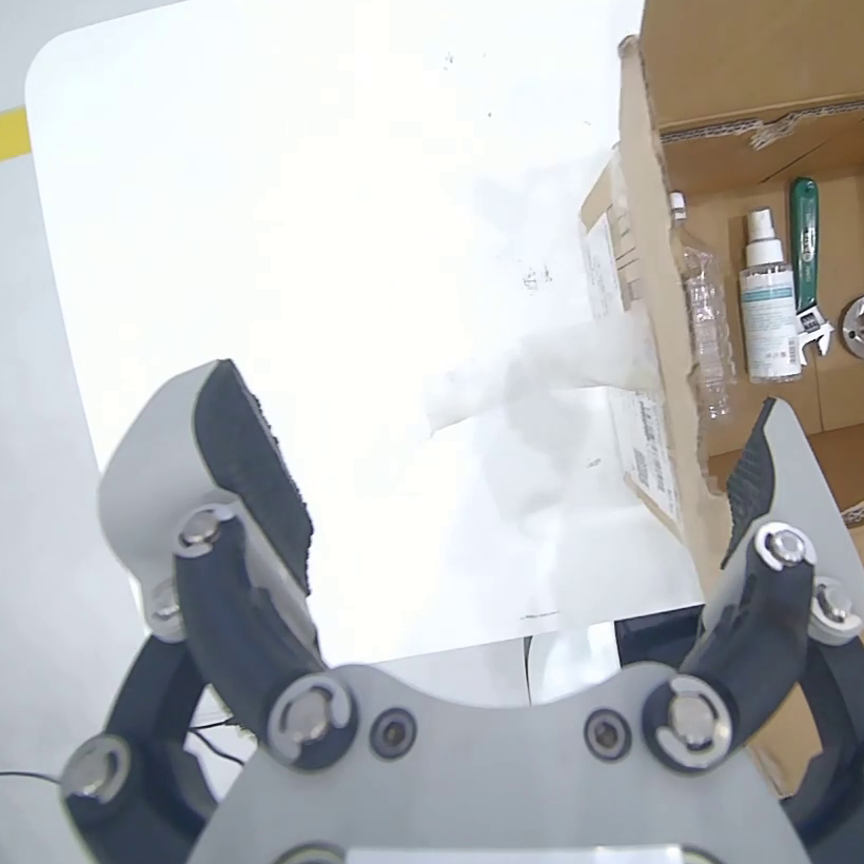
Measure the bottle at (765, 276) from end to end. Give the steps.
Physical size: about 13.0 cm
Endpoints: (759, 210), (775, 381)
Size in pixels = sqrt((775 - 759)^2 + (381 - 210)^2) = 172 px
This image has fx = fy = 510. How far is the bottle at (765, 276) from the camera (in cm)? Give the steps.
Depth = focal length * physical size / size in pixels = 510 * 13.0 / 172 = 38.5 cm
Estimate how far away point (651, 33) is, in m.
0.201
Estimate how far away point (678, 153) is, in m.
0.286
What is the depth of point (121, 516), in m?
0.084
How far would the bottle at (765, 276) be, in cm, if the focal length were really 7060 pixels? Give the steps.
Depth = focal length * physical size / size in pixels = 7060 * 13.0 / 172 = 533.6 cm
